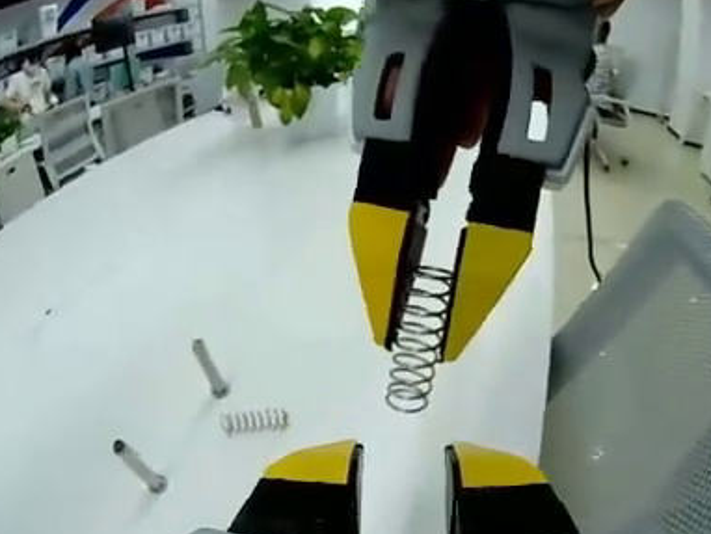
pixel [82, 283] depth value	47.0 centimeters
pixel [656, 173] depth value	252.6 centimeters
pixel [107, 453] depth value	25.7 centimeters
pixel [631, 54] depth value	358.4 centimeters
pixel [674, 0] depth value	282.3 centimeters
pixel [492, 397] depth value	27.9 centimeters
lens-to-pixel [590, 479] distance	20.5 centimeters
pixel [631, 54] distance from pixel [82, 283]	569.3 centimeters
